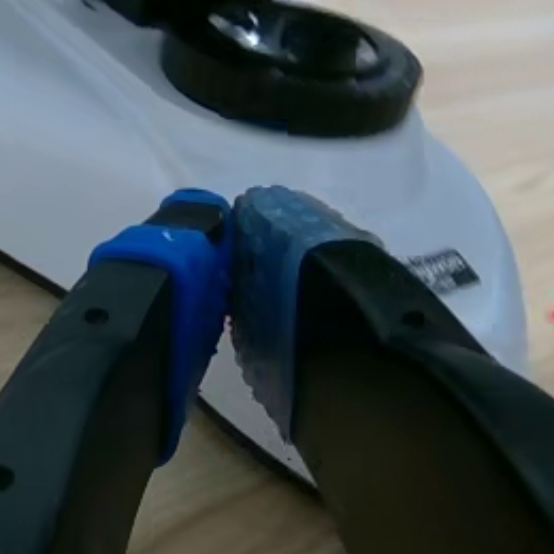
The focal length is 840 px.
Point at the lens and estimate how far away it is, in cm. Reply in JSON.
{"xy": [299, 64], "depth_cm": 18.8}
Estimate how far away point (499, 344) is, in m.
0.177
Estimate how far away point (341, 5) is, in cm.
54.3
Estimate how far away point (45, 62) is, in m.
0.225
